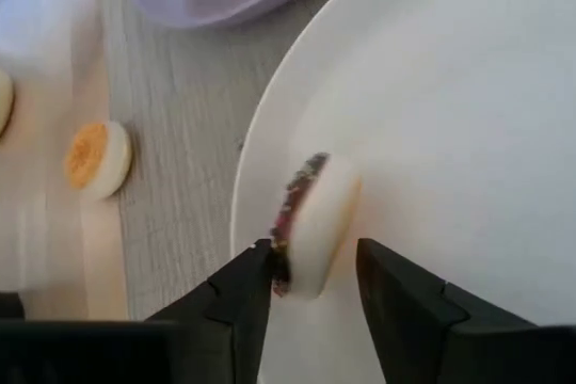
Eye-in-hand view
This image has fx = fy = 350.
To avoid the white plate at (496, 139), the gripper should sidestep left.
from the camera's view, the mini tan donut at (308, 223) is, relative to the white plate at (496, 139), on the left.
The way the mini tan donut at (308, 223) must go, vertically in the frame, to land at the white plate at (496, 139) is up.
